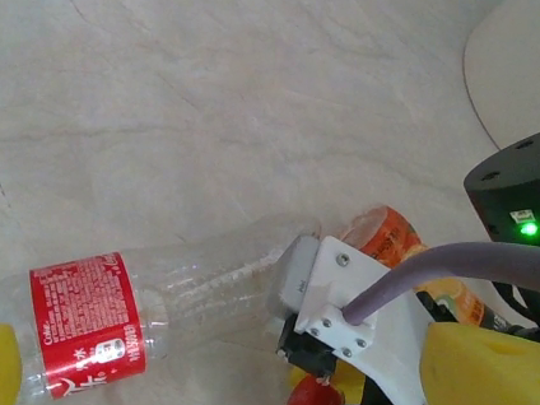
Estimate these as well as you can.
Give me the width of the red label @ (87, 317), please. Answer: About 44 mm.
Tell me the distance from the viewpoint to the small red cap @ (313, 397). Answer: 259 mm, roughly.
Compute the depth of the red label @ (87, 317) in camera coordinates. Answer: Somewhere near 228 mm.
